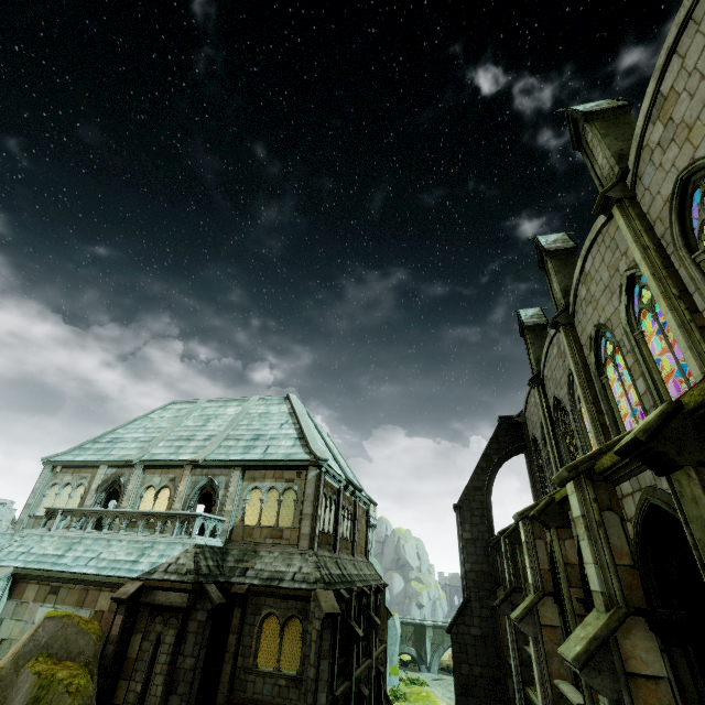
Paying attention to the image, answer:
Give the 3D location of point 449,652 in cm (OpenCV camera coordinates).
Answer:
(1480, 4556, 5350)

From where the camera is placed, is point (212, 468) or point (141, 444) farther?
point (141, 444)

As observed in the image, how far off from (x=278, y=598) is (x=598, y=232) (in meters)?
18.6

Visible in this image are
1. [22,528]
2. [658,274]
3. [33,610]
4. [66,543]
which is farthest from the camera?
[22,528]

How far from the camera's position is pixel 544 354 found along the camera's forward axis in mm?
18828

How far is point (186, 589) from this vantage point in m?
13.5

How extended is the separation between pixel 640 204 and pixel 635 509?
8388 mm

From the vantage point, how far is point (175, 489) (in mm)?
19656

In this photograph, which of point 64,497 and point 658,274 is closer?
point 658,274

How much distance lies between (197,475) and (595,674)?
1908 centimetres

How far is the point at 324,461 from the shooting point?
18.2 meters

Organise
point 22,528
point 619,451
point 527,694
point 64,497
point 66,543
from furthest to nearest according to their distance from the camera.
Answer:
1. point 64,497
2. point 22,528
3. point 66,543
4. point 527,694
5. point 619,451

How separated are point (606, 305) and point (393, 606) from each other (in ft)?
259

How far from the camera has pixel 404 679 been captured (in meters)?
35.7

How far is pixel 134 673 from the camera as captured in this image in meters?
12.7

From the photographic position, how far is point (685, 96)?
7.75 m

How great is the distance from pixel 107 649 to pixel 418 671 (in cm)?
4365

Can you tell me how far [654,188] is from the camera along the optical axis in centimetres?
903

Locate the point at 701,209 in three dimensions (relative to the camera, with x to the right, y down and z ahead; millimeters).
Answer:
(7719, -3158, 7805)

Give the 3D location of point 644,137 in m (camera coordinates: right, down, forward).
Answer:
(7.68, -5.66, 9.26)

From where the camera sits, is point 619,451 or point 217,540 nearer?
point 619,451

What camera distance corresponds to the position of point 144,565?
1461 centimetres

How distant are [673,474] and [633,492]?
210cm
